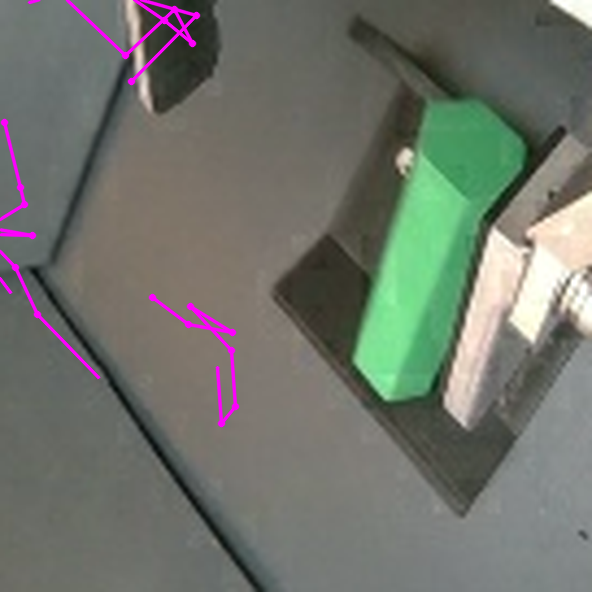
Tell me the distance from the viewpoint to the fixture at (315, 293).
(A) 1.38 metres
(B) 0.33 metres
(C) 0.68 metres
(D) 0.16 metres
B
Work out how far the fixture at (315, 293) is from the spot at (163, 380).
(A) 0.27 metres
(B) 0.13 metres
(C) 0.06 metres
B
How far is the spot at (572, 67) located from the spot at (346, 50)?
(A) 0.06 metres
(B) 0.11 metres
B
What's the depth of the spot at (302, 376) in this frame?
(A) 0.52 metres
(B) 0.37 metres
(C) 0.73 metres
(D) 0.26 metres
B
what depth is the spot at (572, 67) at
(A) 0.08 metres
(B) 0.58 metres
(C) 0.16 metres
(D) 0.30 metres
D
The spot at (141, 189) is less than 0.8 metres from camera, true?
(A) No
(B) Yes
B
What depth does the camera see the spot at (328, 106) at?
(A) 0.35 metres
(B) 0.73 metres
A
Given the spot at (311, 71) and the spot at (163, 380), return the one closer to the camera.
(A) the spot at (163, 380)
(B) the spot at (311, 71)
B
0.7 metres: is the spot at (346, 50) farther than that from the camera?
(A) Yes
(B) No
B
